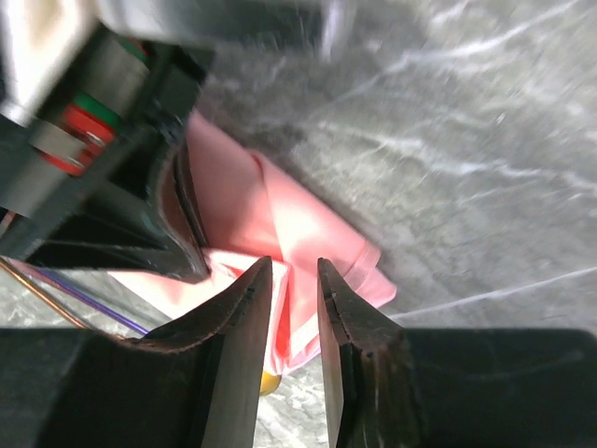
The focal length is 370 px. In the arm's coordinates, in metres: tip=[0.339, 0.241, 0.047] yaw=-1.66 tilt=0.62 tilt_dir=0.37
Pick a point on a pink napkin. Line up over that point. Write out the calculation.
Pink napkin: at (257, 214)
Going straight down, the gripper lands at: (307, 249)
Gap right in the picture ~ -0.026 m
Gap up in the picture ~ 0.013 m
Picture right, in the arm's axes = (cos(yaw), sin(yaw)) = (cos(-1.66), sin(-1.66)) = (-0.089, -0.996)
Picture up, in the arm's axes = (-sin(yaw), cos(yaw)) = (0.996, -0.089)
Move = gap right * picture right + gap up * picture up = -0.026 * (-0.089, -0.996) + 0.013 * (0.996, -0.089) = (0.015, 0.025) m
New position = tip + move = (0.339, 0.241) + (0.015, 0.025) = (0.354, 0.266) m
Distance to move = sqrt(0.015**2 + 0.025**2) = 0.029 m
Lined up already (within 0.02 m)? 0.029 >= 0.02, so no
